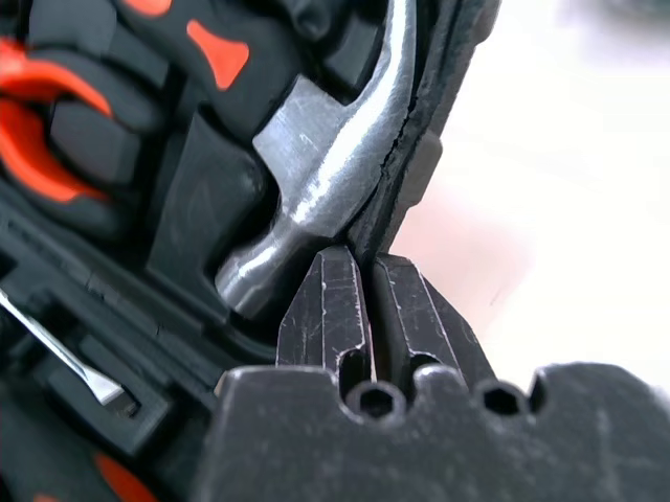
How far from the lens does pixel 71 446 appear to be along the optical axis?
0.116m

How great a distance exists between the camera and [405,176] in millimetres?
83

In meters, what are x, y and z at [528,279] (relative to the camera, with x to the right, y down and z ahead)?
(0.092, 0.014, 0.193)

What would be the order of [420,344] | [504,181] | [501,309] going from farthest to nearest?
1. [504,181]
2. [501,309]
3. [420,344]

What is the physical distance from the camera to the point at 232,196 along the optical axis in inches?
3.98

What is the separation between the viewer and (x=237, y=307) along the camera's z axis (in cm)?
9.6

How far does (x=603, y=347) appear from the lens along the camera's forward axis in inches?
6.82

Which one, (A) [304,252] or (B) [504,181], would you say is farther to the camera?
(B) [504,181]

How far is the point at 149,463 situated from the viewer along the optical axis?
3.62 inches

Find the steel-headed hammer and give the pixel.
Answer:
[326,178]

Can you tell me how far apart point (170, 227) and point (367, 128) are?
7.9 centimetres

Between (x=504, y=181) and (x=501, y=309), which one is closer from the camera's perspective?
(x=501, y=309)

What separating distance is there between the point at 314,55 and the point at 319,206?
3.0 centimetres

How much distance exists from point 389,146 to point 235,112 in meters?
0.036

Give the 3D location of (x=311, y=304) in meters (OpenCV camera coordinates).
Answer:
(-0.003, 0.009, 0.067)

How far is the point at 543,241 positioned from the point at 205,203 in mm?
167

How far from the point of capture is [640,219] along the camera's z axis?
213 mm

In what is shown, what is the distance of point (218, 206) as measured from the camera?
0.363ft
